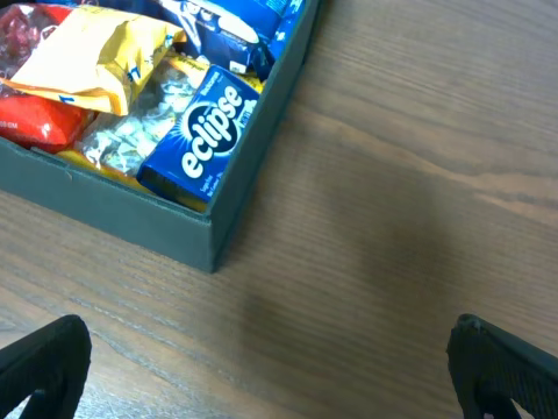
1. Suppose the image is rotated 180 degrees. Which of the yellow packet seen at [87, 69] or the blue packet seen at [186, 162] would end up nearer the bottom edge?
the yellow packet
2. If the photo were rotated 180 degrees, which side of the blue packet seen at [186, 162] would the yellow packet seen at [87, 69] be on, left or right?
right
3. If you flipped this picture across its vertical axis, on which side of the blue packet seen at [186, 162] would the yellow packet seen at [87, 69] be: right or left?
right
